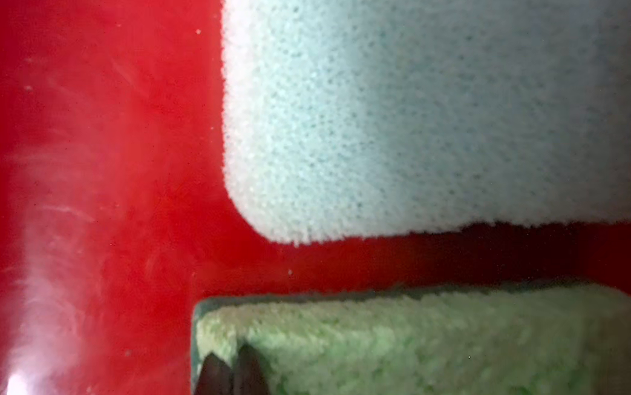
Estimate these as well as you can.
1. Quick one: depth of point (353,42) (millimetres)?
94 mm
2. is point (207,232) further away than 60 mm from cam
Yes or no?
yes
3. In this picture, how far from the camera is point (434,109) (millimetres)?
102 mm
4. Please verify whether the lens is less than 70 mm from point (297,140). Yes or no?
no
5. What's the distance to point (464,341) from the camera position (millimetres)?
108 mm
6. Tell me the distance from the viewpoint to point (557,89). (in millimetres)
104 mm
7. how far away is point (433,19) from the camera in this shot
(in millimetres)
95 mm
